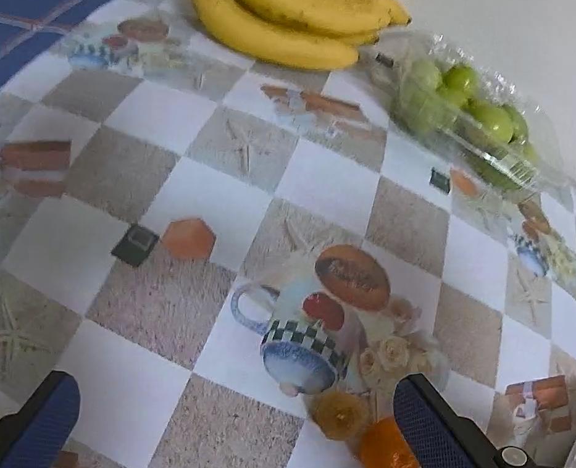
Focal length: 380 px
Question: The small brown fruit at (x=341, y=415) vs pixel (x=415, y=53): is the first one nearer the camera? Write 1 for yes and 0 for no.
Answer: 1

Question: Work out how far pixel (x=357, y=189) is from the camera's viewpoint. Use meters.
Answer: Somewhere near 0.269 meters.

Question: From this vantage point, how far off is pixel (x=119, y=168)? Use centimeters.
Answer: I'd estimate 22.5 centimeters.

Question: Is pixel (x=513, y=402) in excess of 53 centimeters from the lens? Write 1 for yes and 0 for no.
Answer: 0

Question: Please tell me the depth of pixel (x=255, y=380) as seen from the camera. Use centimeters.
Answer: Depth: 18.8 centimeters.

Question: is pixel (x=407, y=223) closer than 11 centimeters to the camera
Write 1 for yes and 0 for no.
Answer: 0

